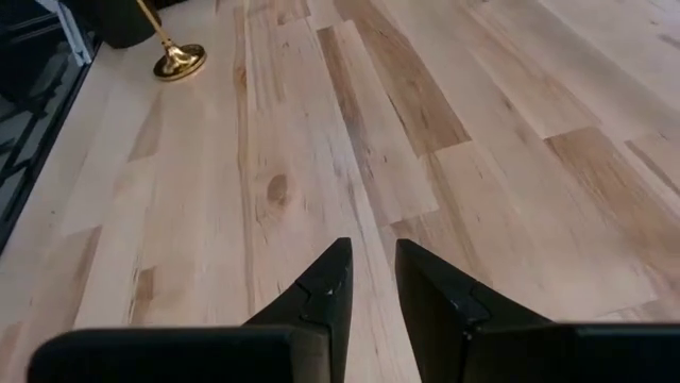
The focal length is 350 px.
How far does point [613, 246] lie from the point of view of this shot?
Its depth is about 7.7 in.

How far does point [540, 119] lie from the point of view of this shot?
Its depth is about 10.3 in.

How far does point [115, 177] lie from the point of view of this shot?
Its depth is about 12.9 in.

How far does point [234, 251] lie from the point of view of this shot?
Its depth is about 9.8 in.

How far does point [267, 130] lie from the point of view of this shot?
Its depth is about 12.6 in.

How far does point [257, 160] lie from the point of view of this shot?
Its depth is about 11.8 in.

